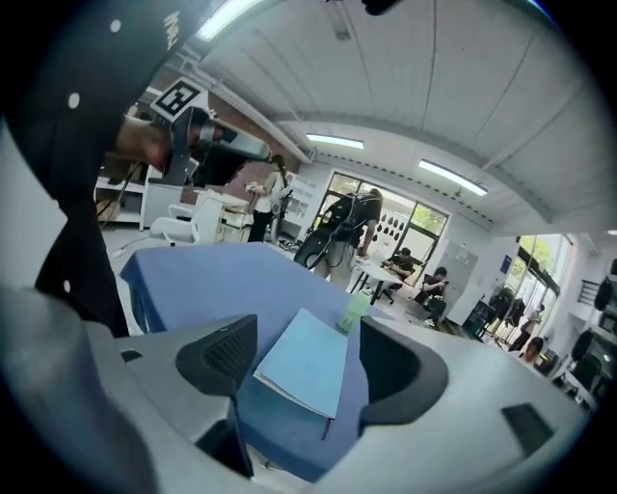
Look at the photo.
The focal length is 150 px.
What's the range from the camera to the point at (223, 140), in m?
0.163 m
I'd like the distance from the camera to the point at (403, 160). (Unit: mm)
2597 mm
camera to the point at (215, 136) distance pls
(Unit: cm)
15.7 cm
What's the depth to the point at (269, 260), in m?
0.652 m
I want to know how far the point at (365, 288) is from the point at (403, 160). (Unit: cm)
299.2 cm
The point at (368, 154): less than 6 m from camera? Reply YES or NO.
YES
